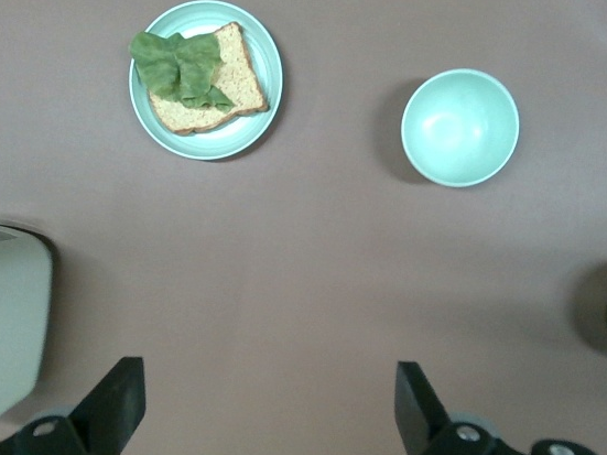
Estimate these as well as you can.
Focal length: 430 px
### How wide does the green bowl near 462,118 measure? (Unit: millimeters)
134 mm

